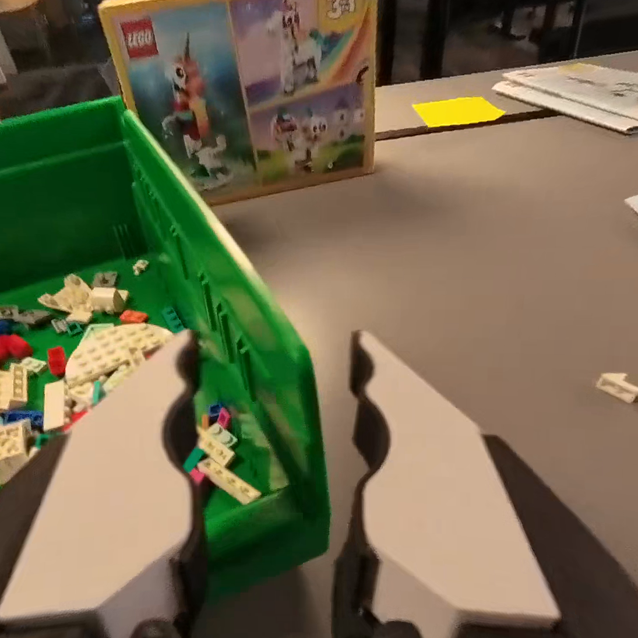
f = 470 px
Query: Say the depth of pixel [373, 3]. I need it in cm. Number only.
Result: 37.3
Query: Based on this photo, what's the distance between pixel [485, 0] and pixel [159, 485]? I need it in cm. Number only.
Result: 375.2
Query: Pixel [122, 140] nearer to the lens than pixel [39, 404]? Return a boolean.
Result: False
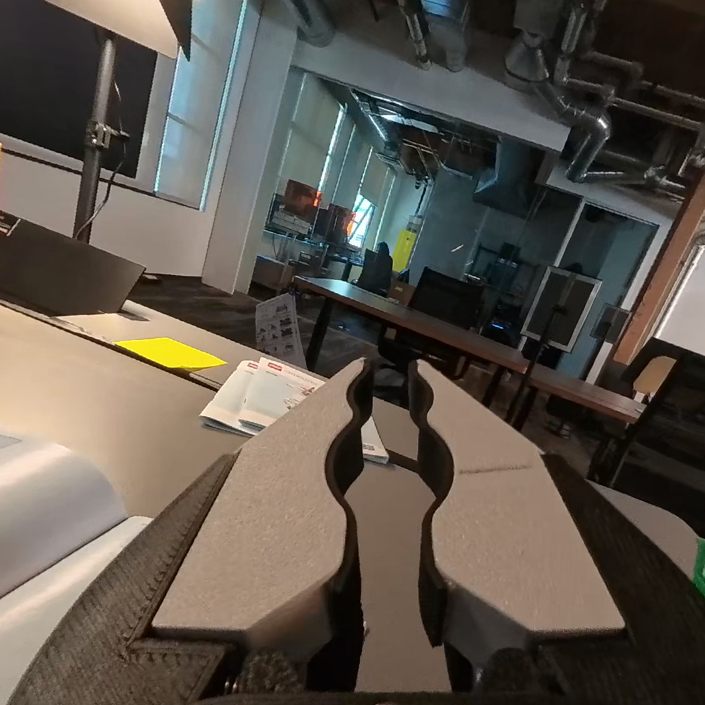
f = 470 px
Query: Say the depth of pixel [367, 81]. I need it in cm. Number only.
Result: 508.7
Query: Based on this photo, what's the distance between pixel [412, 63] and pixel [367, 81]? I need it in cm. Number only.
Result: 47.1
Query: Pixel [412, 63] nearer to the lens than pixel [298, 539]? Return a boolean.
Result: False
